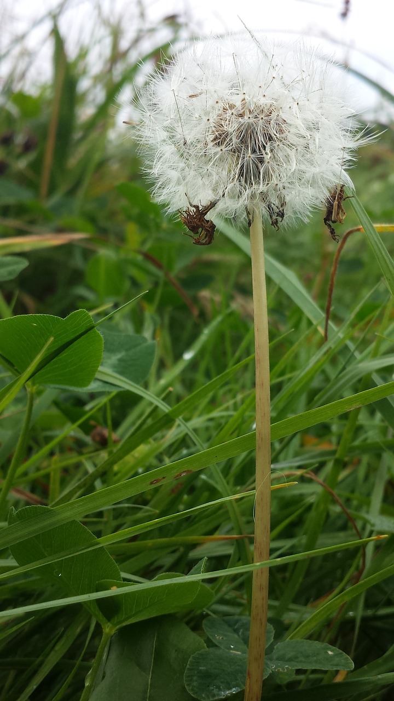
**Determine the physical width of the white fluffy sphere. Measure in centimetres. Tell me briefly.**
4.3 centimetres, roughly.

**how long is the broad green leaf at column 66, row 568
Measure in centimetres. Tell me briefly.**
Best guess, 2.4 centimetres.

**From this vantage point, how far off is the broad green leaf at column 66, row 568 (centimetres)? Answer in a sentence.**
Its depth is about 14.2 centimetres.

